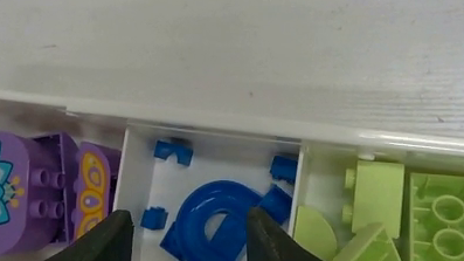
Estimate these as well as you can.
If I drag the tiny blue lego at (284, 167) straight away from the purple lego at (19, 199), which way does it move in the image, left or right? right
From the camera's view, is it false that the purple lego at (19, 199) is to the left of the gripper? no
